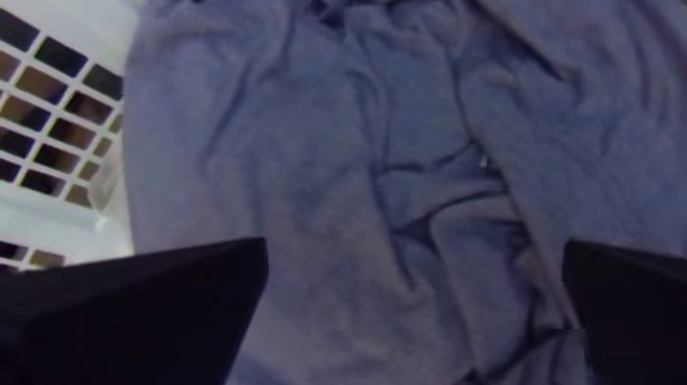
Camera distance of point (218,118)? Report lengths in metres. About 0.217 m from the camera.
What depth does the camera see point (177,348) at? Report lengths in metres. Close to 0.078 m.
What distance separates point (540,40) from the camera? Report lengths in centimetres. 18.5 cm, roughly.
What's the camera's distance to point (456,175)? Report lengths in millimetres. I'd estimate 193 mm.
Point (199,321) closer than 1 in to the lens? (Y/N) N
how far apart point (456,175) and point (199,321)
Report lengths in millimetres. I get 132 mm.
